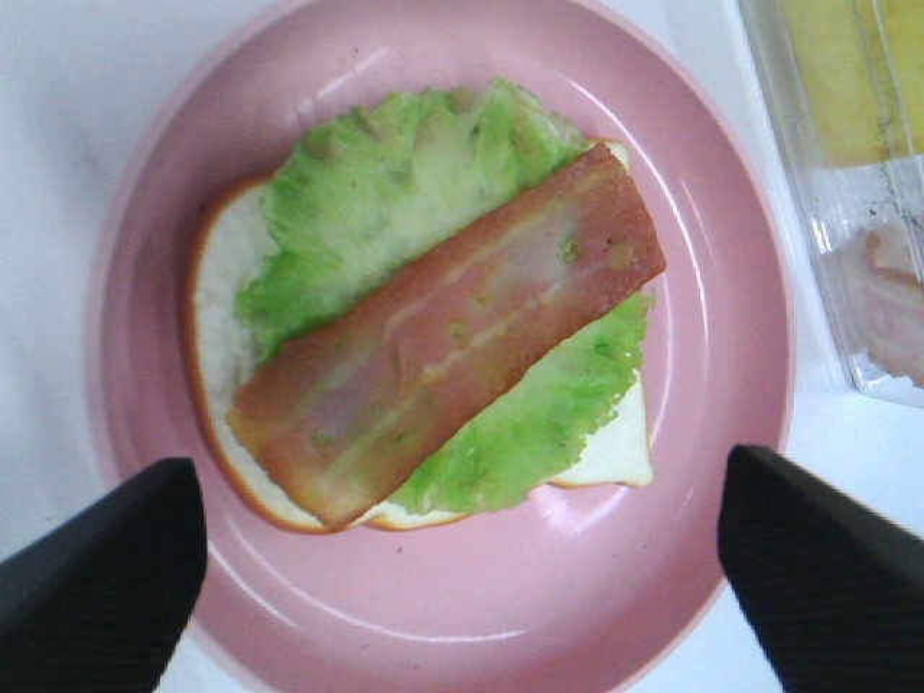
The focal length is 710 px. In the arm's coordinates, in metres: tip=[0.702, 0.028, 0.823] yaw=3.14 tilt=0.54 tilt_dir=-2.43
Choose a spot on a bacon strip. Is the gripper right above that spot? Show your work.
Bacon strip: at (364, 396)
Spot straight below the gripper: (352, 435)
Offset right in the picture ≈ 0.003 m
Offset up in the picture ≈ 0.010 m
Picture right, in the arm's axes = (cos(yaw), sin(yaw)) = (cos(3.14), sin(3.14)) = (-1.000, 0.002)
Picture up, in the arm's axes = (-sin(yaw), cos(yaw)) = (-0.002, -1.000)
Move = offset right · picture right + offset up · picture up = 0.003 · (-1.000, 0.002) + 0.010 · (-0.002, -1.000) = (-0.003, -0.010) m
Target = tip + move = (0.702, 0.028) + (-0.003, -0.010) = (0.699, 0.018) m
Distance to move = √((-0.003)² + (-0.010)²) = 0.010 m
Lined up (within 0.02 m)? 0.010 < 0.02, so yes
